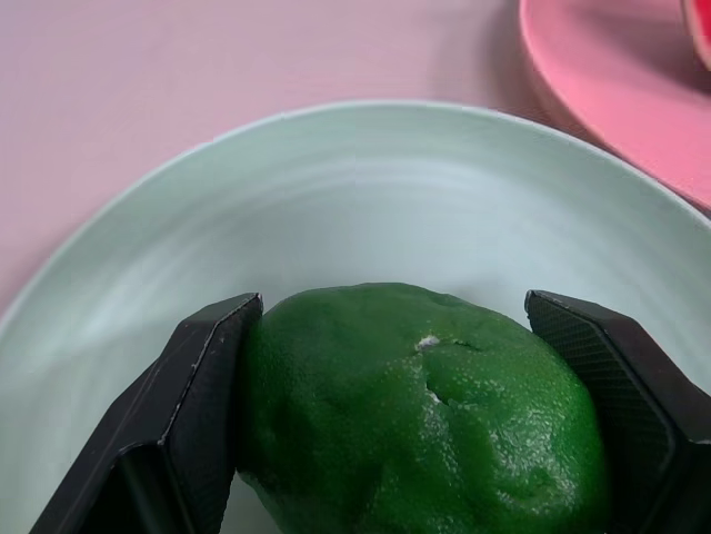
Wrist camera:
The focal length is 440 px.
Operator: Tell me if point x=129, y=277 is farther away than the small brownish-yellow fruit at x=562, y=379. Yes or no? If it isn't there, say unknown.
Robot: unknown
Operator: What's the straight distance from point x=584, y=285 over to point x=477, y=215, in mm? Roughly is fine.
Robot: 39 millimeters
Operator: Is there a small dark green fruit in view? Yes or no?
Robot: Yes
